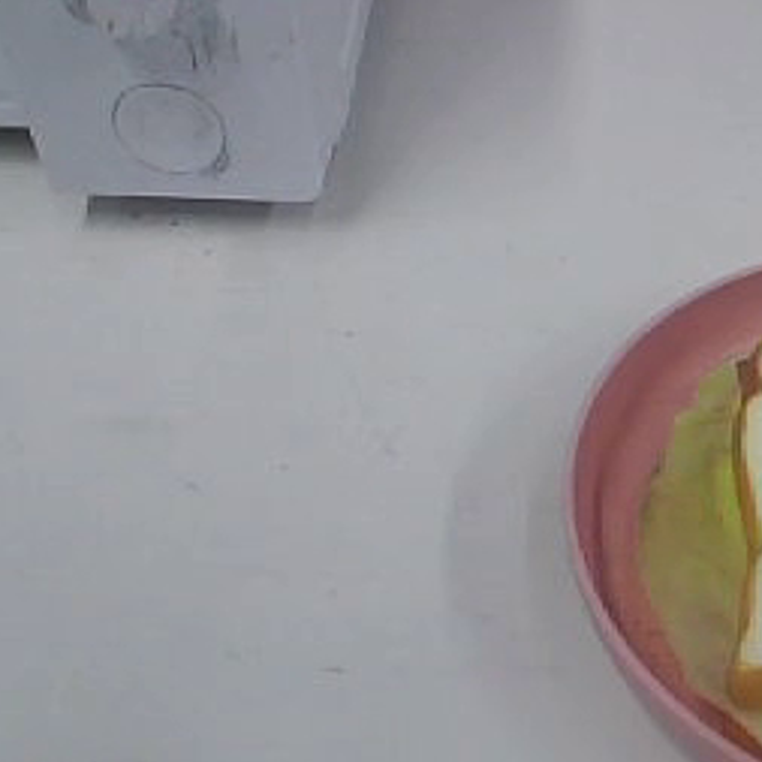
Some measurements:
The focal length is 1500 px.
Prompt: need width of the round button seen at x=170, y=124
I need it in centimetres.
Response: ~3.5 cm

